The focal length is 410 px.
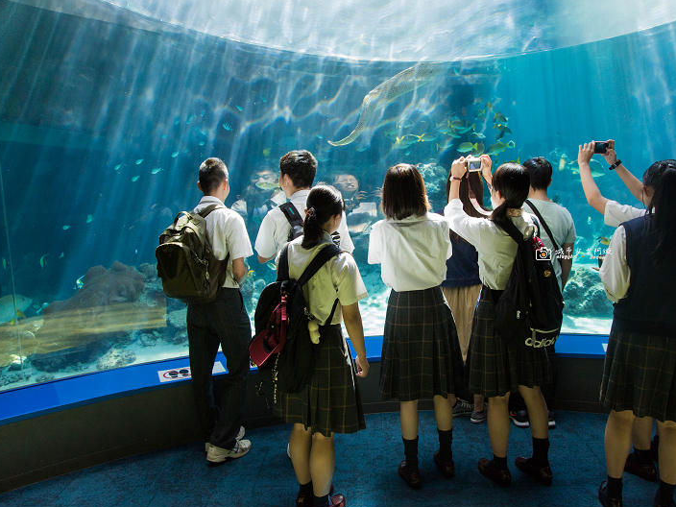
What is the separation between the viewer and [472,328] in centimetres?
240

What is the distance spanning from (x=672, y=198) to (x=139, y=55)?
8.51m

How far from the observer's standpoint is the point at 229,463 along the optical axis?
2.88m

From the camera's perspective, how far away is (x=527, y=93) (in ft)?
65.0

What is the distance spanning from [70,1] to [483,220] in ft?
22.1

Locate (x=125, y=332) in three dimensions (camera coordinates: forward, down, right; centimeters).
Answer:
(696, 130, -349)

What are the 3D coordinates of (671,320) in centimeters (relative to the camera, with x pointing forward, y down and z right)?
(179, 30, 152)

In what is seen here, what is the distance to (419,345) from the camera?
2.39 m

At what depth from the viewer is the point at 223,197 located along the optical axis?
2877mm

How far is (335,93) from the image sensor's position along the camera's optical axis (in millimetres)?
9382

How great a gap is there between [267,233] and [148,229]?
25.7 ft

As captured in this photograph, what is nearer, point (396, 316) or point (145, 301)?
point (396, 316)

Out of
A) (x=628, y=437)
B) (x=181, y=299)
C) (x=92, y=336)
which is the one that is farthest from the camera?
(x=92, y=336)

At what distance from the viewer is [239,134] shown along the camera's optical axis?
953 centimetres

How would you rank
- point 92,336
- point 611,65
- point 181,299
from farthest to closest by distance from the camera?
point 611,65 → point 92,336 → point 181,299

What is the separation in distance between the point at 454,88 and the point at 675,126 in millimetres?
10230

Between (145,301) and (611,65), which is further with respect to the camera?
(611,65)

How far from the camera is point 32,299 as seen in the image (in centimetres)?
710

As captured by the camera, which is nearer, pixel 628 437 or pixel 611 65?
pixel 628 437

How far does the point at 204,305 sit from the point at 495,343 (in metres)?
1.87

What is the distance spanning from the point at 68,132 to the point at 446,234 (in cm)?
661

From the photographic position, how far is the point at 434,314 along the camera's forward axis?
2376 mm

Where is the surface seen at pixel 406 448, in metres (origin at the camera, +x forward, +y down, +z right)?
(2.48, 1.18, 0.42)
